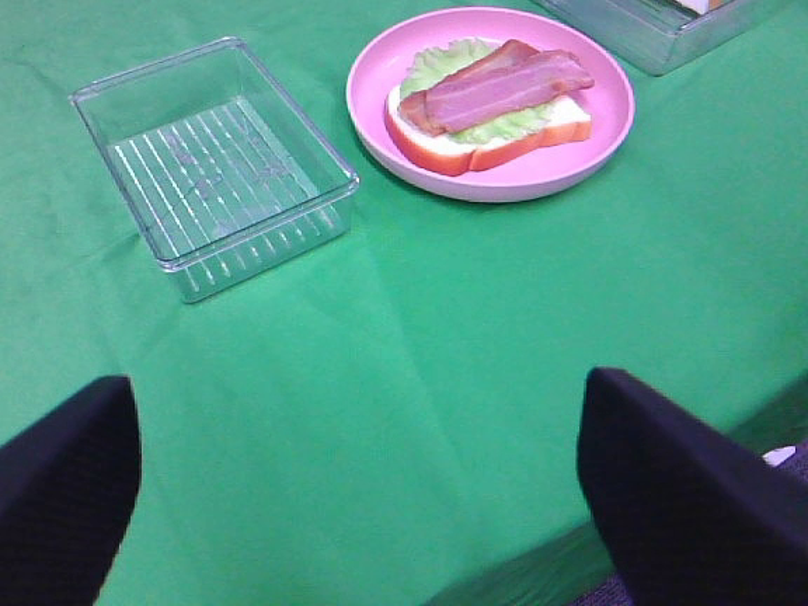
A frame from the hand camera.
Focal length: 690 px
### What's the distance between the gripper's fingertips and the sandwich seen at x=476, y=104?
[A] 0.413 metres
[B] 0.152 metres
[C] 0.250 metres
A

